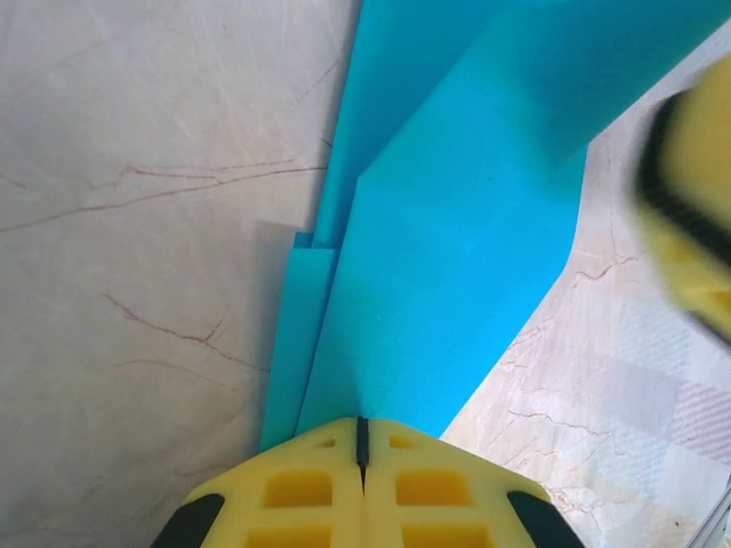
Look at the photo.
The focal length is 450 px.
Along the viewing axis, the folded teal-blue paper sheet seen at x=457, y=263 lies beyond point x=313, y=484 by 3.2 centimeters.
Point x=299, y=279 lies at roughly 7.9 centimeters from the camera.
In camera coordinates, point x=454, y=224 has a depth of 9.9 centimeters.
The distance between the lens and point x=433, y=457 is 7.2 centimeters.
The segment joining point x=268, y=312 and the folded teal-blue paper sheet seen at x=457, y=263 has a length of 4.7 centimeters.
